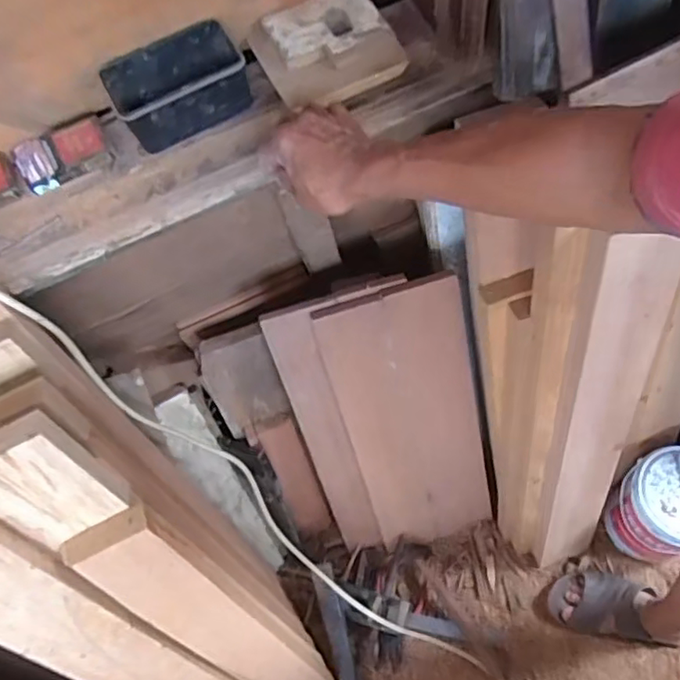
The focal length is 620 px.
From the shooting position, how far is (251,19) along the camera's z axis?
0.755 metres

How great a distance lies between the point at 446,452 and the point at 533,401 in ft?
1.020

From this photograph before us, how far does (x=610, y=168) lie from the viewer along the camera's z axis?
1.265 feet

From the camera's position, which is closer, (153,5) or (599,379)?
(153,5)

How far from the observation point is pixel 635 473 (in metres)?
1.061

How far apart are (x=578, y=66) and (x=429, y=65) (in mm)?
208

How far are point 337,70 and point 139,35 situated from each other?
207 millimetres

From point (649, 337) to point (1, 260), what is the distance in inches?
29.45

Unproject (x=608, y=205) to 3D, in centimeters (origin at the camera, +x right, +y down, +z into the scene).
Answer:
(17.4, -8.6, 39.8)

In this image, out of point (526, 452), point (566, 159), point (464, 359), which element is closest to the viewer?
point (566, 159)

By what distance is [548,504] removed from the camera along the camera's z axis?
104.0 centimetres

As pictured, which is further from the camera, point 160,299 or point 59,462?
point 160,299

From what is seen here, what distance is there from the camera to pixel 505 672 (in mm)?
1078

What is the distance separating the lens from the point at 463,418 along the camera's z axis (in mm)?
1128

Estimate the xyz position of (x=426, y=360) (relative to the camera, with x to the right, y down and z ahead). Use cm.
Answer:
(14.6, 3.6, 102.6)

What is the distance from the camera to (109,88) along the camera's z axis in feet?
2.400

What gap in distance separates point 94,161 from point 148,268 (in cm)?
29.6

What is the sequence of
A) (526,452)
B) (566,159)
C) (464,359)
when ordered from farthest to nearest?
1. (464,359)
2. (526,452)
3. (566,159)

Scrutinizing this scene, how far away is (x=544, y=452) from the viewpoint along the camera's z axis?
941 mm

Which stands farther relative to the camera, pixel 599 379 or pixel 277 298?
pixel 277 298

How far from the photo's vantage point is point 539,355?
2.655ft

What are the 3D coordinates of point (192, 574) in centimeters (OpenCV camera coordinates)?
(-17.4, 28.1, 73.7)

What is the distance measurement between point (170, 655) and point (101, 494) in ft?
0.950
